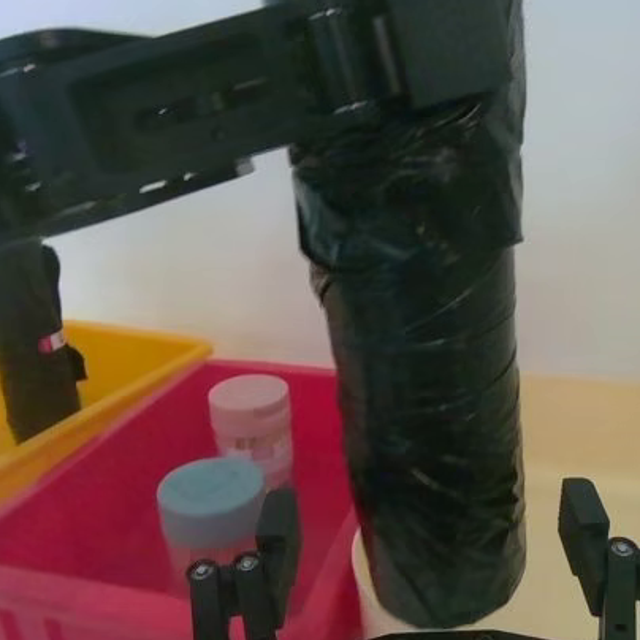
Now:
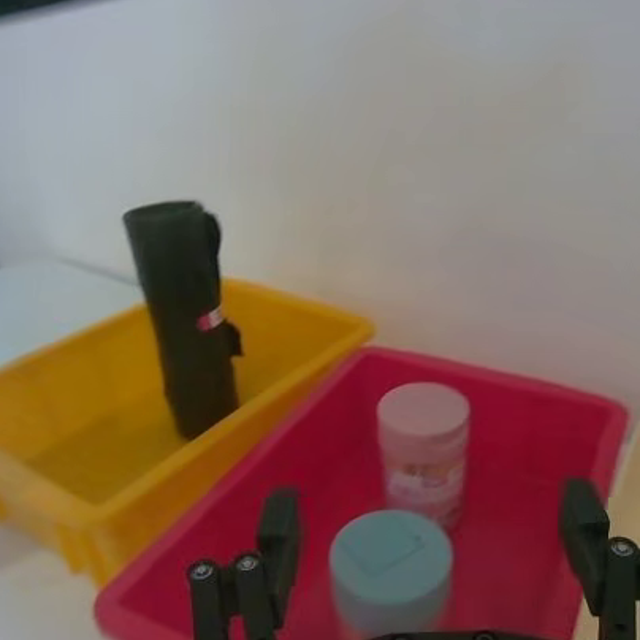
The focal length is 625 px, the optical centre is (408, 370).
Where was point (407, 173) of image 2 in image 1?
[235, 213]
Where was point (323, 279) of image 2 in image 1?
[168, 316]
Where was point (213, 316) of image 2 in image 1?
[54, 339]
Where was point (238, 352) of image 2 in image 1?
[82, 374]
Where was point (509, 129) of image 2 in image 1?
hidden
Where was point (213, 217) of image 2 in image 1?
[52, 251]
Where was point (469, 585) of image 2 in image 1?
[301, 542]
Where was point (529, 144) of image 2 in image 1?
hidden
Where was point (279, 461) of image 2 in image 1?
[119, 450]
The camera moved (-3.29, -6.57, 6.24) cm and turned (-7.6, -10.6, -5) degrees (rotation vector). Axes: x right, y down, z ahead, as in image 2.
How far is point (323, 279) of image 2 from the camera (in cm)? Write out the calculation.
In image 1: (168, 316)
Lens distortion: small
Without the rotation = (168, 316) rotated by (7.6, 10.6, 5) degrees = (298, 220)
Disparity in y = 220 - 279 = -59 px
Pixels from centre = 220 - 370 = -150 px
Depth = (focal length * move down - pixels from centre * move ahead) / disparity = (625 * (-6.57) - (-150) * 6.24) / (-59) = (-4106.25 - (-936)) / (-59) = -3170.25 / (-59) = 53.7 cm
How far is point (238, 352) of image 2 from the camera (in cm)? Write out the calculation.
In image 1: (82, 374)
Lens distortion: small
Without the rotation = (82, 374) rotated by (7.6, 10.6, 5) degrees = (219, 271)
Disparity in y = 271 - 352 = -81 px
Pixels from centre = 271 - 370 = -99 px
Depth = (focal length * move down - pixels from centre * move ahead) / disparity = (625 * (-6.57) - (-99) * 6.24) / (-81) = (-4106.25 - (-617.76)) / (-81) = -3488.49 / (-81) = 43.1 cm
